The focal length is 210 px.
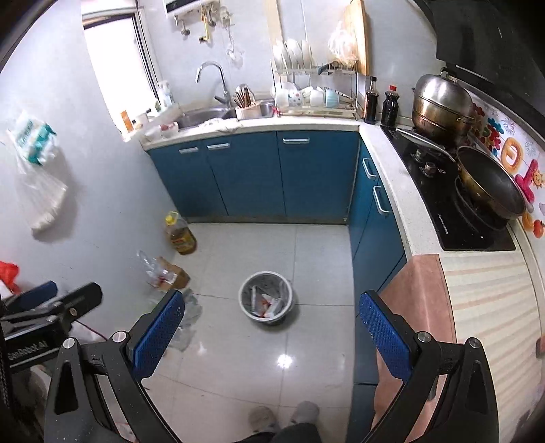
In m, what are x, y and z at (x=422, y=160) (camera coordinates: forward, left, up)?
(0.594, -0.561, 0.261)

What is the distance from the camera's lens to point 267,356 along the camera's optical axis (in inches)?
37.73

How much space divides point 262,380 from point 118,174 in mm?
1323

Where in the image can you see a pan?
(491, 187)

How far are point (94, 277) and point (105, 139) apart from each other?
0.70 meters

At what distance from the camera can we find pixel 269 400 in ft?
2.62

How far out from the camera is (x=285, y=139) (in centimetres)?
95.8

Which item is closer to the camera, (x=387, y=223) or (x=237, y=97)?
(x=387, y=223)

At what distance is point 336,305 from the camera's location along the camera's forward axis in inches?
42.77

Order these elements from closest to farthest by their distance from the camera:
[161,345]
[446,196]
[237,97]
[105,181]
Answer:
[161,345] → [446,196] → [105,181] → [237,97]

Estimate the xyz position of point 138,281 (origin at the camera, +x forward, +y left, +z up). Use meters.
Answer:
(1.052, 0.793, -0.301)

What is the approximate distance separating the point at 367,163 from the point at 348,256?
2.206 ft

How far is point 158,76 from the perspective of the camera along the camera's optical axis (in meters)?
1.10

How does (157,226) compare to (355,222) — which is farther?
(157,226)

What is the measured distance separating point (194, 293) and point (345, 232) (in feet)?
3.57

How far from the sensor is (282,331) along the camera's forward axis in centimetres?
104.1

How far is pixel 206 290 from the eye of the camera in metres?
1.26

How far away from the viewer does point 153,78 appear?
3.608 feet
